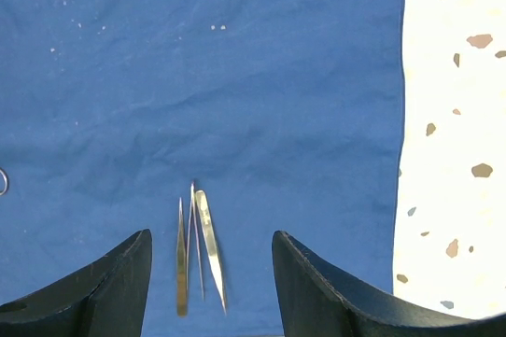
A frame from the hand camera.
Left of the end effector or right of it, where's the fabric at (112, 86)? Left
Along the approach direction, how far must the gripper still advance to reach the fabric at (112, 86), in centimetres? 20.1 centimeters
